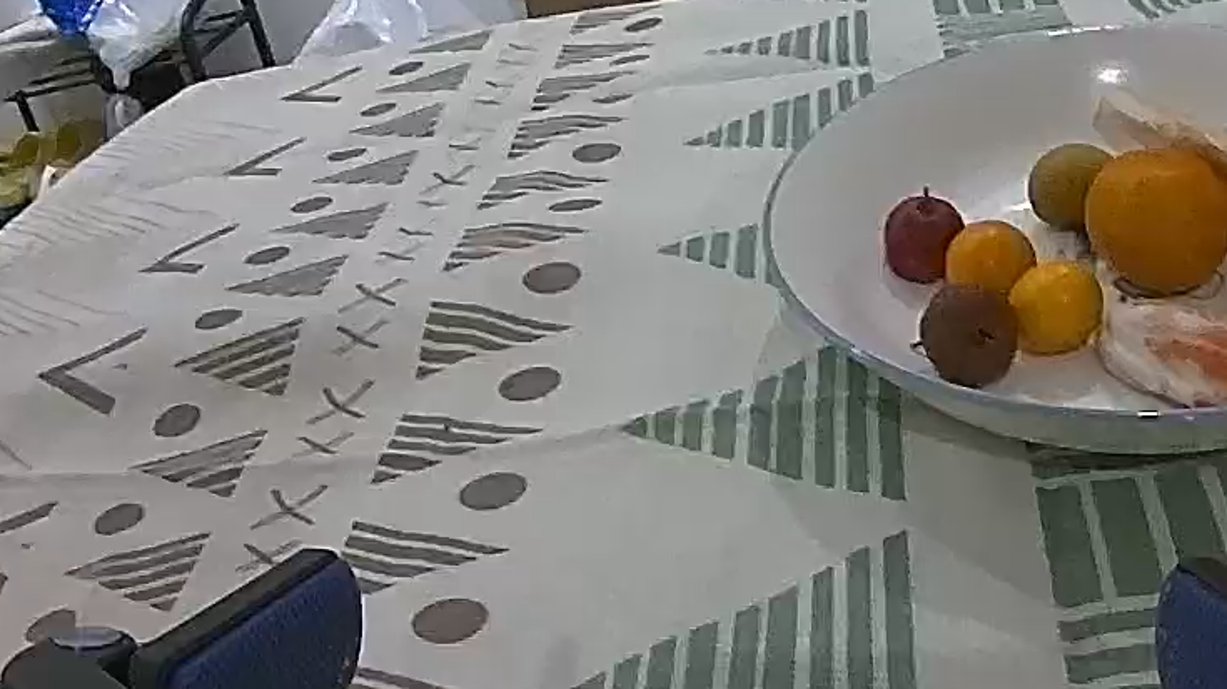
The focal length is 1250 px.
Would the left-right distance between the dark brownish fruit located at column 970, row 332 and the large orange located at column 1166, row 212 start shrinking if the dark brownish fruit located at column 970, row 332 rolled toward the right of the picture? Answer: Yes
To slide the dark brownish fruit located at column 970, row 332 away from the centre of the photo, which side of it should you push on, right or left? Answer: Left
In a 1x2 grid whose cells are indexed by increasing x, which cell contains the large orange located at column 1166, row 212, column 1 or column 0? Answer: Column 1
